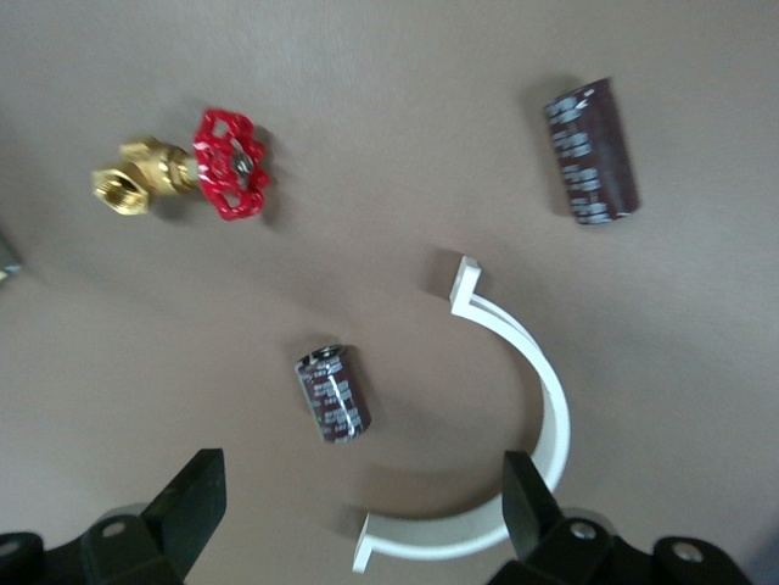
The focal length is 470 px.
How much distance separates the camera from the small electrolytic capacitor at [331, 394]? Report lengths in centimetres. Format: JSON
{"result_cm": 25}
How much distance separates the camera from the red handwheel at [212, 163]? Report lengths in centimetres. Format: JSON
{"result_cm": 20}
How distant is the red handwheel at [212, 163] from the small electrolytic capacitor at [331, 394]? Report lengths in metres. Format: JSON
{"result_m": 0.13}
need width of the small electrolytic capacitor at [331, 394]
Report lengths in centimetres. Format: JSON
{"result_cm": 3}
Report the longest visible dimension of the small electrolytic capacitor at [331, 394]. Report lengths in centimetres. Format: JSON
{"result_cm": 5}
